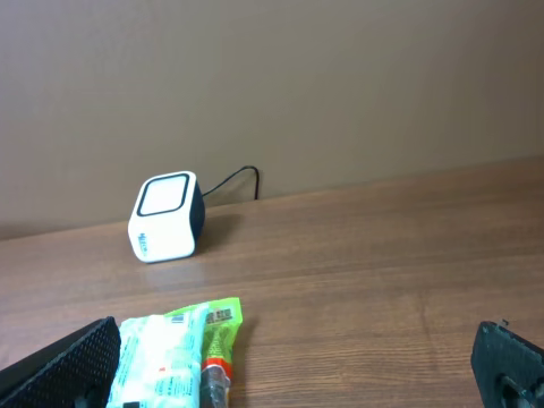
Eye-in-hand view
the packet at pixel (224, 317) lateral offset	2.7 in to the left.
fingertip plane to the packet at pixel (224, 317)	7.8 in.
